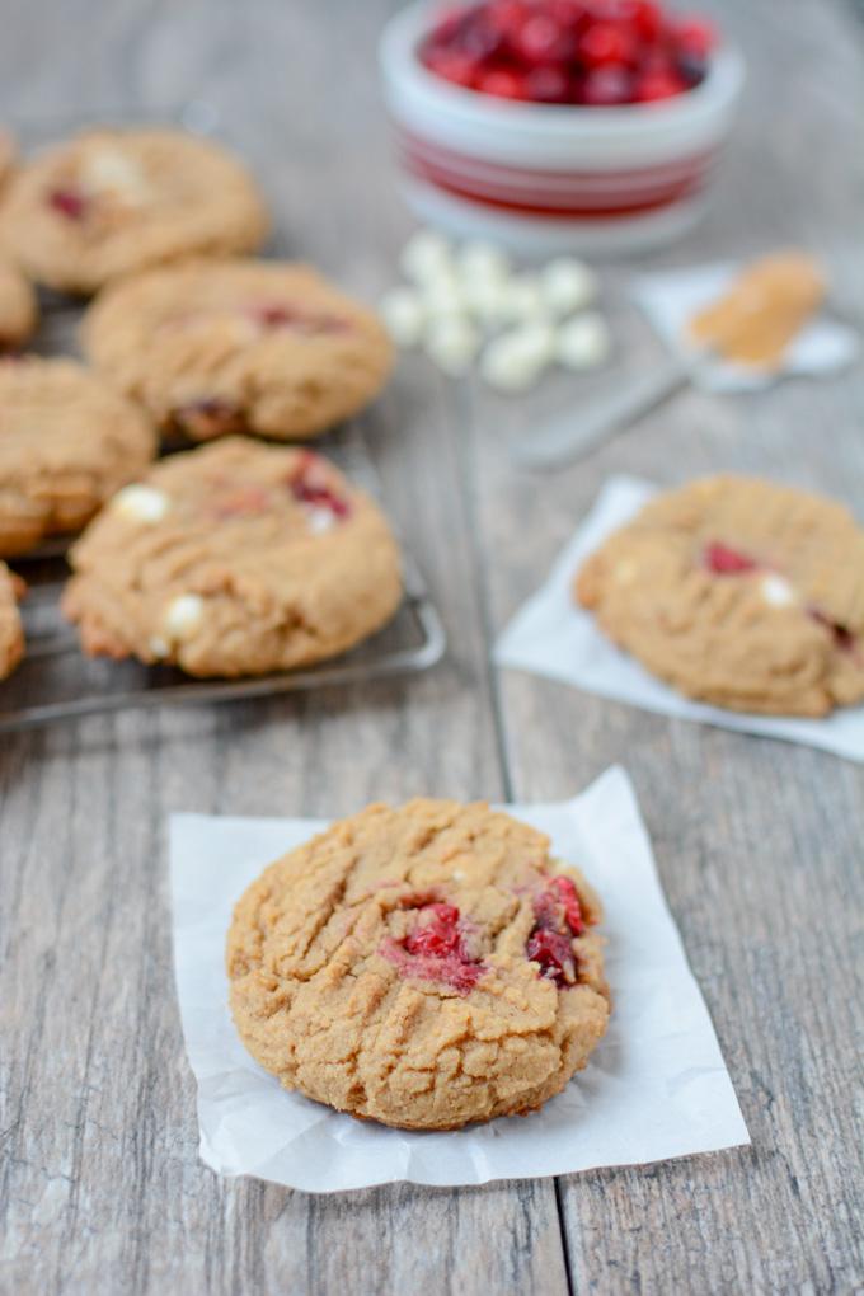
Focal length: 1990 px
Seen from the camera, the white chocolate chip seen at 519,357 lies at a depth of 0.535 metres.
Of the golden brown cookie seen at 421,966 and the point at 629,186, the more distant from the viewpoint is the point at 629,186.
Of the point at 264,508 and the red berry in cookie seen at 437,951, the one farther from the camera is the point at 264,508.
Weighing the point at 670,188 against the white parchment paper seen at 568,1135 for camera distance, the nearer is the white parchment paper seen at 568,1135.
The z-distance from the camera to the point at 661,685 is 0.450 metres.
